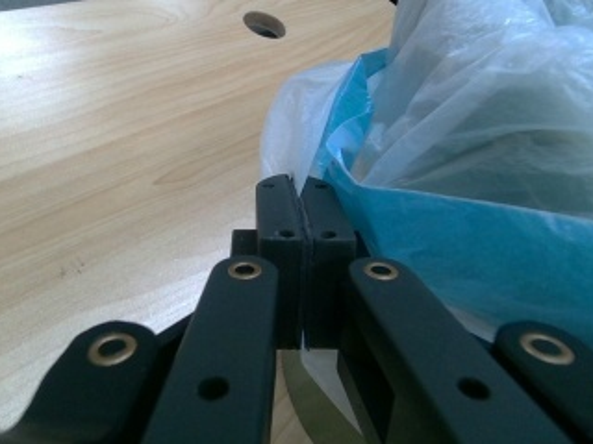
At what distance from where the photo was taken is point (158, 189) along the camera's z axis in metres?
0.27

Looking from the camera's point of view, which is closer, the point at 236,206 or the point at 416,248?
the point at 416,248

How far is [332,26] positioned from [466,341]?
49.6 centimetres

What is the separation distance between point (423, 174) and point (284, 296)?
0.198 feet

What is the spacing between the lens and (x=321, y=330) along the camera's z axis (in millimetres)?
92

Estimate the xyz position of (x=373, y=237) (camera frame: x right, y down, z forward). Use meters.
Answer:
(0.019, 0.004, 0.105)

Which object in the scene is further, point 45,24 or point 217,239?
point 45,24

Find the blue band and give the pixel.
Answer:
[467, 250]

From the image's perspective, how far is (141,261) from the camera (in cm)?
23.8

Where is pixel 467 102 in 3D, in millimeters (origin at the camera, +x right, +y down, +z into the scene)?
(44, -31, 108)

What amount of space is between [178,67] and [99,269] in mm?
206

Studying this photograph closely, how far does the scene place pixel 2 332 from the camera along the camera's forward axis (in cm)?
19.2

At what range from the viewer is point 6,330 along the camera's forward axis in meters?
0.19

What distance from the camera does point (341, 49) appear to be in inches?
18.27

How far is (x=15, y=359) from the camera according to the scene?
0.19m

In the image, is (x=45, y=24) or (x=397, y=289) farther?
(x=45, y=24)

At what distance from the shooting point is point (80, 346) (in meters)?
0.06

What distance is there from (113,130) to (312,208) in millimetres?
239
